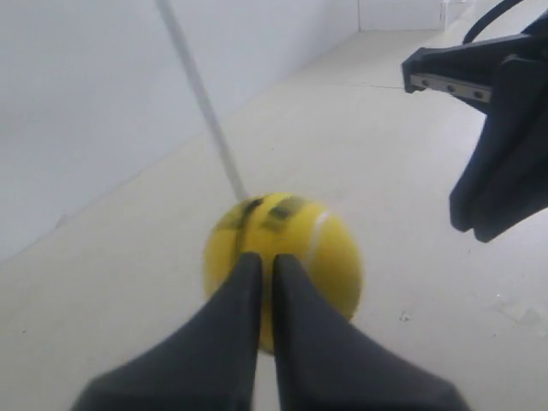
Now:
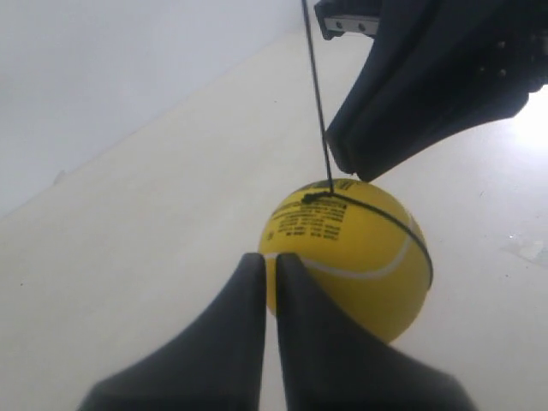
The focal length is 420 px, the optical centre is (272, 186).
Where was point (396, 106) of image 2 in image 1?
moved
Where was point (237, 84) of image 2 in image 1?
[236, 129]
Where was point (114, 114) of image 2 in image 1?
[117, 159]
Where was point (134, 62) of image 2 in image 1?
[139, 111]
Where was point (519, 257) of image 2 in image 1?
[506, 316]
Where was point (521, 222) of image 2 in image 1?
[508, 280]
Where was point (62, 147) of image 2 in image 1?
[66, 192]
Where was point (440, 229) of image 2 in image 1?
[431, 285]
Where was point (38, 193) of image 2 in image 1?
[40, 238]
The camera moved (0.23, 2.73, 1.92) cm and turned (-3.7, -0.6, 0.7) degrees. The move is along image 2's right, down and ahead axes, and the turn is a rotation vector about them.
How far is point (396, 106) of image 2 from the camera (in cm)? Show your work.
In image 1: it moved, so can't triangulate
Estimated depth ≈ 13.8 cm
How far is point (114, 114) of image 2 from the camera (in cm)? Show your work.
In image 1: (117, 159)
Lens distortion: small
Corrected for the turn = (117, 159) rotated by (3.7, 0.6, -0.7) degrees = (121, 134)
Parallax in y = 134 - 114 = 20 px
Pixels from centre = 134 - 186 = -52 px
Depth = (focal length × move down - pixels from centre × move ahead) / parallax = (420 × 2.73 - (-52) × 1.92) / 20 = (1146.6 - (-99.84)) / 20 = 1246.44 / 20 = 62.3 cm
